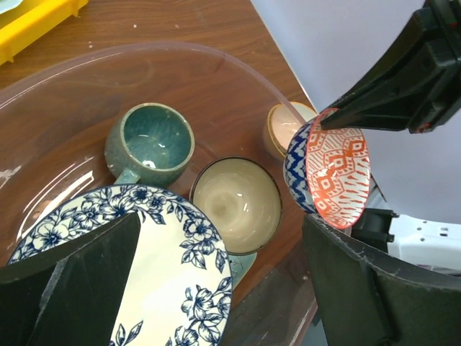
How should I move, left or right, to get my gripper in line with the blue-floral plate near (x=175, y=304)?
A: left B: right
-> A
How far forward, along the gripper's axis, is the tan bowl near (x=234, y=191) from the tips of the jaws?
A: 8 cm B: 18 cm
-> B
